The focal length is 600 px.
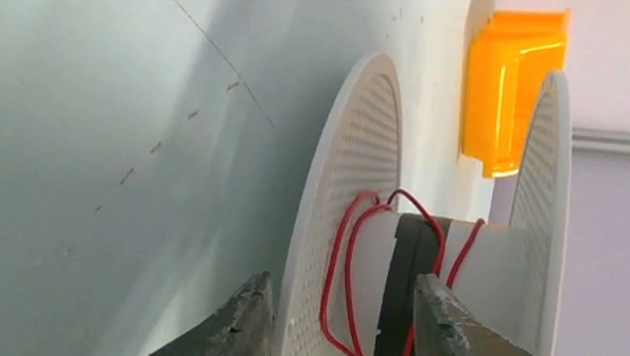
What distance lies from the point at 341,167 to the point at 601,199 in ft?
2.727

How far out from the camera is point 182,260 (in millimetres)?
147

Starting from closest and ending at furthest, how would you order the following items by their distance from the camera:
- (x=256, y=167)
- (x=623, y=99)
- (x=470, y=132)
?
(x=256, y=167) < (x=470, y=132) < (x=623, y=99)

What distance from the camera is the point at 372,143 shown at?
0.218m

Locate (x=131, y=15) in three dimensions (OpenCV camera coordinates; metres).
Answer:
(-0.036, -0.032, 0.123)

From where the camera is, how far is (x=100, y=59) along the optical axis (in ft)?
0.380

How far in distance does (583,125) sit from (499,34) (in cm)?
45.4

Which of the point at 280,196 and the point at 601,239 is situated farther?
the point at 601,239

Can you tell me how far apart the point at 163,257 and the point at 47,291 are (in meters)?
0.034

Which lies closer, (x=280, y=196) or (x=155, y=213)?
(x=155, y=213)

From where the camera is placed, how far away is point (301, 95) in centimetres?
20.4

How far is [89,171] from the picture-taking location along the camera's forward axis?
0.116 m

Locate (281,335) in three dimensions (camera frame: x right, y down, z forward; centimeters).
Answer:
(-0.8, 3.8, 14.4)

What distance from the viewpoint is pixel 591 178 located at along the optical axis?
0.906m

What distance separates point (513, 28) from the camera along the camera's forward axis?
0.536 m

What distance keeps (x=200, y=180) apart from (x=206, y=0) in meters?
0.043

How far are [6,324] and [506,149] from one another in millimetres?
472

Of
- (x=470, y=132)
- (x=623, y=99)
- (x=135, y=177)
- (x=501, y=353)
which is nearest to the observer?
(x=501, y=353)

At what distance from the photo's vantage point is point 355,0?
0.243 m

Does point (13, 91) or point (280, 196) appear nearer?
point (13, 91)

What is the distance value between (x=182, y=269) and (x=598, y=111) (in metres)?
0.848

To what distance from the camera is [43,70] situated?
0.104 metres

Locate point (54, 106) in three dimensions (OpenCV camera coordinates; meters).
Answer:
(-0.045, -0.012, 0.107)
